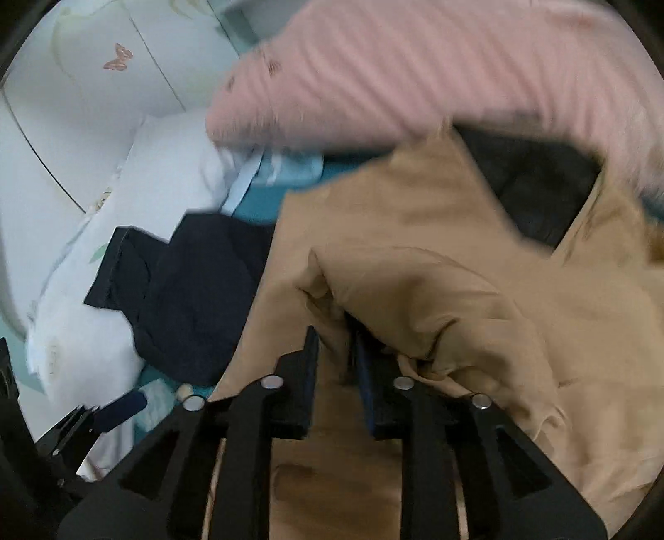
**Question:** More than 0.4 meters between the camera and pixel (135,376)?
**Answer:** no

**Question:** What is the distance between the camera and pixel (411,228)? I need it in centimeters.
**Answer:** 18.3 centimeters from the camera.

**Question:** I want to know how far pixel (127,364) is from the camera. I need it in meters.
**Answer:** Looks like 0.241 meters.

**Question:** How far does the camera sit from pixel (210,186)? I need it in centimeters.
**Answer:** The depth is 33.9 centimeters.

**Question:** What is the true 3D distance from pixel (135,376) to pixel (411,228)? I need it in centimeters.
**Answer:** It's about 37.2 centimeters.

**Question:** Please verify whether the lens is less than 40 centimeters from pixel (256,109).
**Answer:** yes

